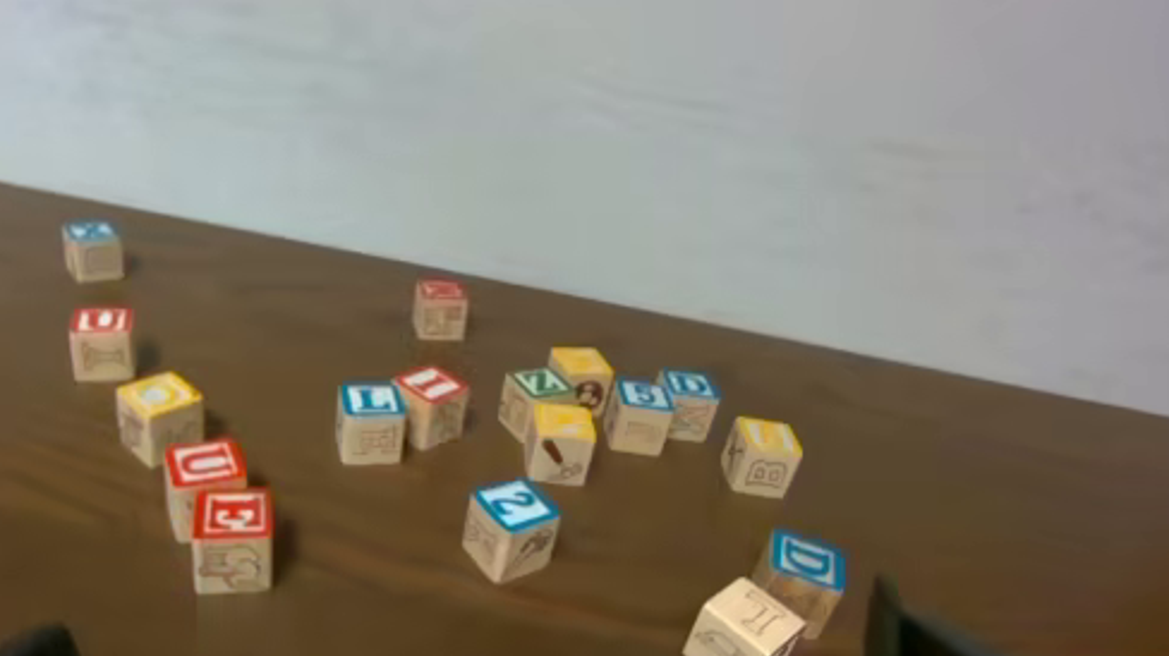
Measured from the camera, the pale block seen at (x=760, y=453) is 41.2 cm away.
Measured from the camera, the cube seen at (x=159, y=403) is 36.2 cm away.
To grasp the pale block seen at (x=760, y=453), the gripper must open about 3.8 cm.
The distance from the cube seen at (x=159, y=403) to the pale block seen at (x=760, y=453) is 30.4 cm.
